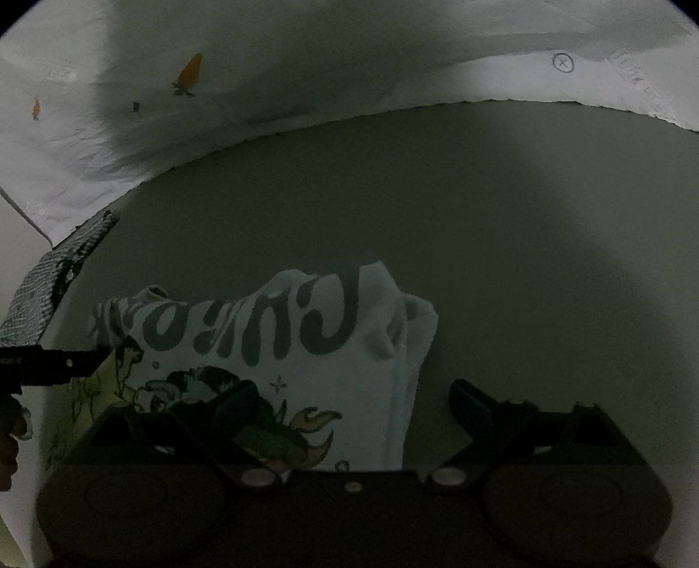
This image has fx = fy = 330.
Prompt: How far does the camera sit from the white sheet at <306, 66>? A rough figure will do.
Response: 28 centimeters

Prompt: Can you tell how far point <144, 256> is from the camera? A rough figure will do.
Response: 32 centimeters

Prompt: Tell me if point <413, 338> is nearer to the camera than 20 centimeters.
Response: yes

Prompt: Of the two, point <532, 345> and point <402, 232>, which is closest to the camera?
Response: point <532, 345>

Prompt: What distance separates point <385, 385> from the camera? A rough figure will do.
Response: 13 centimeters

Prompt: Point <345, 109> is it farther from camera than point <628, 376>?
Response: yes

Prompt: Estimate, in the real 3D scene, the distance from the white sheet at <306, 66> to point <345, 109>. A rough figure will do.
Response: 7 centimeters

